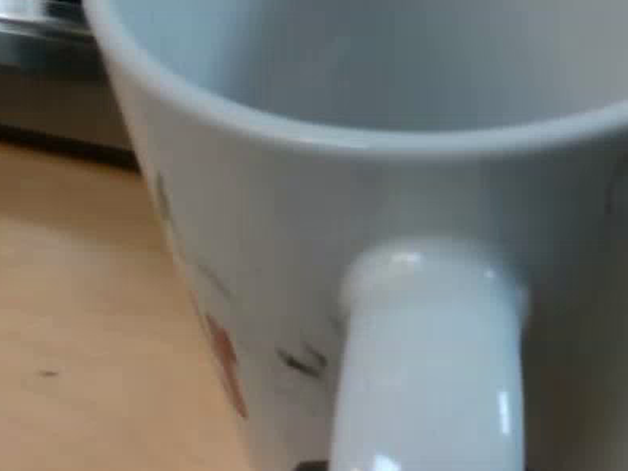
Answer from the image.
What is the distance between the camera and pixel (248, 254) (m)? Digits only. 0.116
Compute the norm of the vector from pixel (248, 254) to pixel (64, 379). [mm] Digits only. 221
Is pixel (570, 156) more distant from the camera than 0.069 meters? Yes
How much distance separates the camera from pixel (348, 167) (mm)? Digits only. 99
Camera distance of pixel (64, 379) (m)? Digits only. 0.320
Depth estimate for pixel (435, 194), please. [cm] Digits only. 10.0
